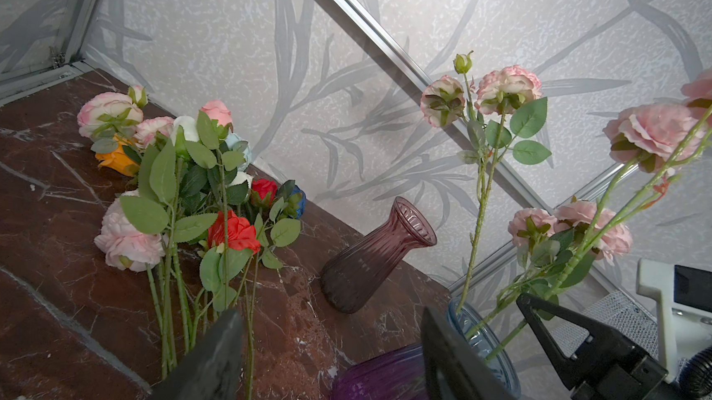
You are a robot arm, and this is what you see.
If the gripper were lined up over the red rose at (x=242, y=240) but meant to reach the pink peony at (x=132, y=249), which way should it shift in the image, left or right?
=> left
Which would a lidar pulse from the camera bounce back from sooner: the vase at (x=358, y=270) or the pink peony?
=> the pink peony
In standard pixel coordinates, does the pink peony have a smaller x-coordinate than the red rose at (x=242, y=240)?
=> yes
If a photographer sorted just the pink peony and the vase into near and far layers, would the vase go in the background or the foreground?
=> the background
